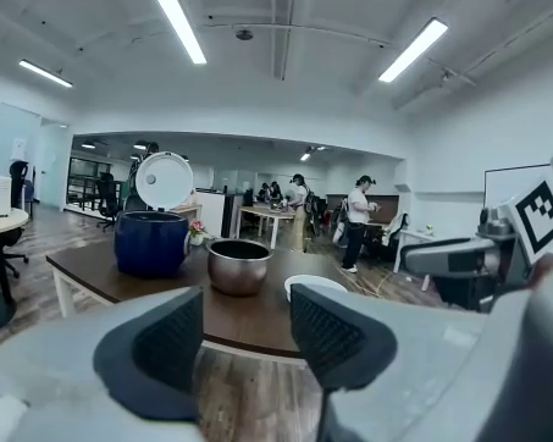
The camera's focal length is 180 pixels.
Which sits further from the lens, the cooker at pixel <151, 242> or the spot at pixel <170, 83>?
The spot at pixel <170, 83>.
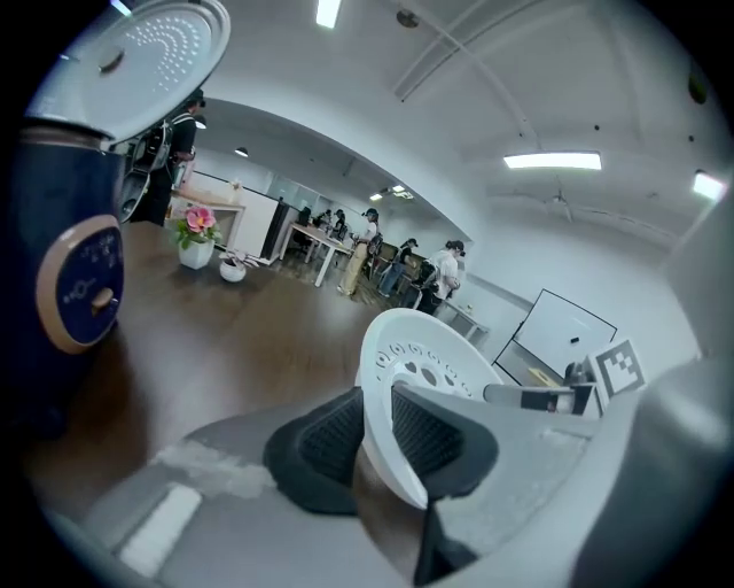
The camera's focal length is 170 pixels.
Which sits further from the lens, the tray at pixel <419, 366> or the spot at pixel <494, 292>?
The spot at pixel <494, 292>.
